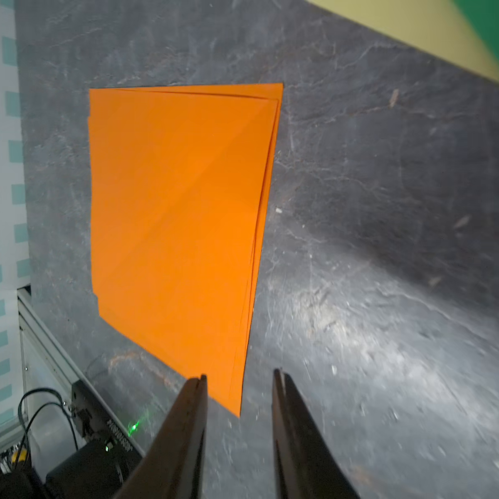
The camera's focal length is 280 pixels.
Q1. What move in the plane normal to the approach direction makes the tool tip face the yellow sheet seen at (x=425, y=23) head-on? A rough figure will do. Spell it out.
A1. Right seven centimetres, up eleven centimetres

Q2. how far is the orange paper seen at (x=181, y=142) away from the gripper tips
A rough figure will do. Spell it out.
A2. Fifteen centimetres

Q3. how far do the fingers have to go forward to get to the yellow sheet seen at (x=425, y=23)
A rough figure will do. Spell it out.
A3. Seven centimetres

